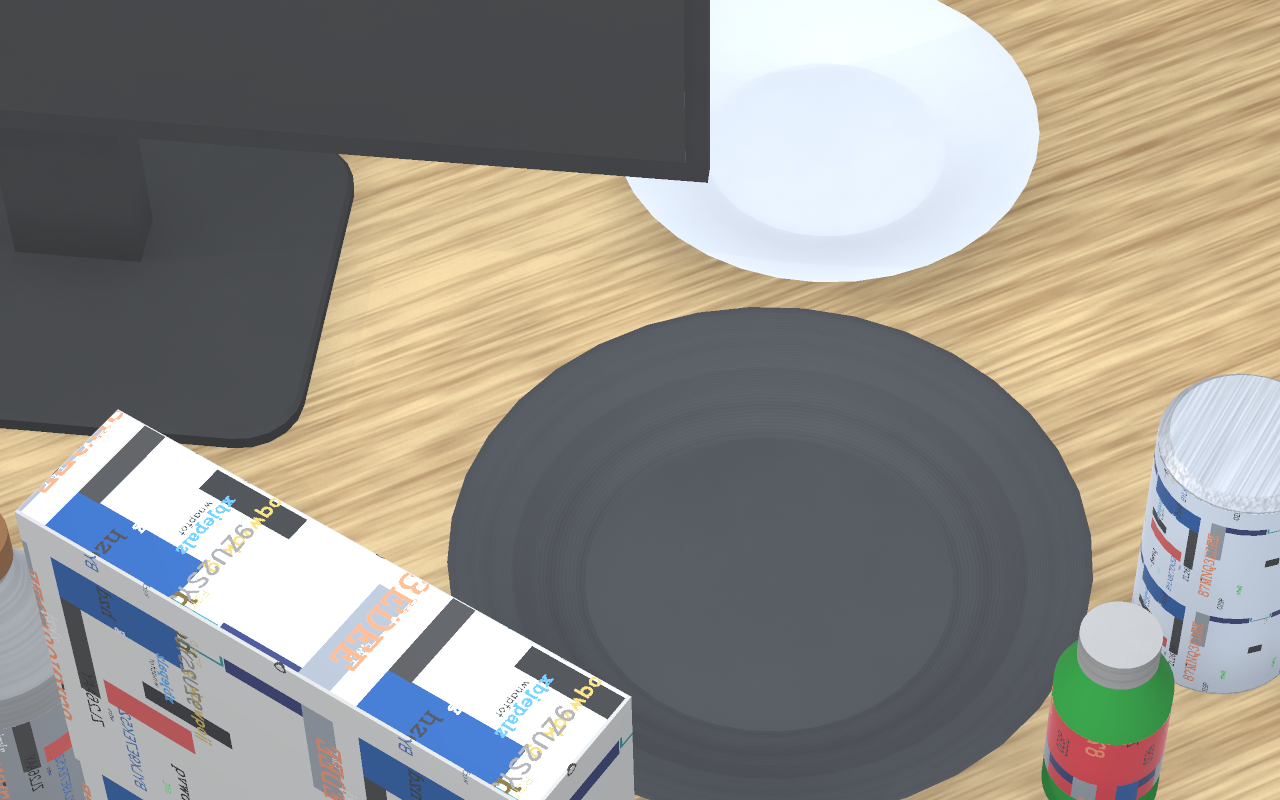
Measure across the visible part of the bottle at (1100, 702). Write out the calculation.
Real span ≈ 4.4 cm
Edges: (1051, 696), (1170, 712)
Span in pixels = √((1170 - 1051)² + (712 - 696)²) = 120 px
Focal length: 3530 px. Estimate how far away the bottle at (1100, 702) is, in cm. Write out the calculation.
Distance from the camera = focal length · real span / span in pixels = 3530 · 4.4 / 120 = 129.4 cm
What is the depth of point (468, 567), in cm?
138.7
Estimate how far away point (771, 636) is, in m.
1.385
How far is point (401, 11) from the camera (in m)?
1.362
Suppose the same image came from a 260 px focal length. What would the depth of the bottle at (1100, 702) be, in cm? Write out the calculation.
Distance from the camera = focal length · real span / span in pixels = 260 · 4.4 / 120 = 9.5 cm
